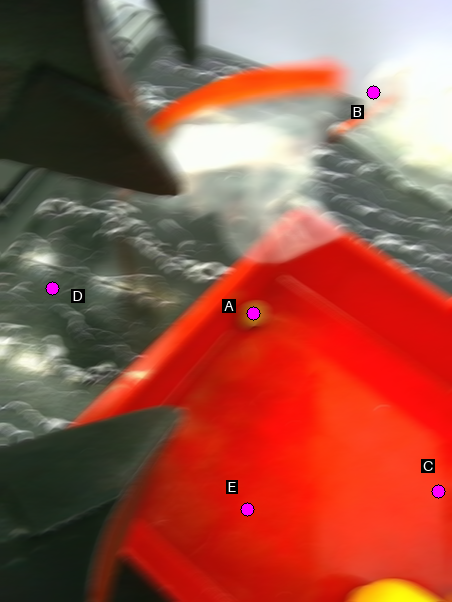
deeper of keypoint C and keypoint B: keypoint B
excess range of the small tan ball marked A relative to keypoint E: 2.8 inches
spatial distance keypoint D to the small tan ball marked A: 6.9 inches
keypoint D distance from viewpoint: 12.5 inches
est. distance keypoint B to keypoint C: 26.9 inches
